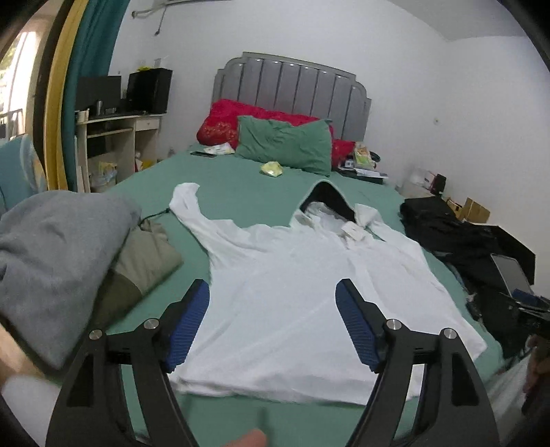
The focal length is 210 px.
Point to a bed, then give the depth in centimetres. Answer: (241, 193), 76.0 cm
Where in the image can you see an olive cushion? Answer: (144, 261)
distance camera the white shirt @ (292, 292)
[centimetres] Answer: Approx. 36.2 cm.
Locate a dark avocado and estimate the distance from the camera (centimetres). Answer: I don't see any dark avocado in this image.
